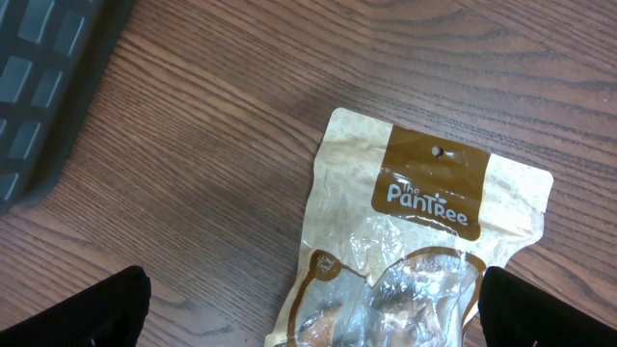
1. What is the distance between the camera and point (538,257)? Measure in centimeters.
21.5 centimeters, roughly.
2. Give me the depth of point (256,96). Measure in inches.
It's 9.1 inches away.
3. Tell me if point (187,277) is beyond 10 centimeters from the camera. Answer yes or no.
yes
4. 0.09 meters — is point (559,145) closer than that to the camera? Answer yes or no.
no
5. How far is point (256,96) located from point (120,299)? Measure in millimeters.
Roughly 178 millimeters.
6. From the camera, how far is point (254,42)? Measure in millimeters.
Close to 230 millimeters.
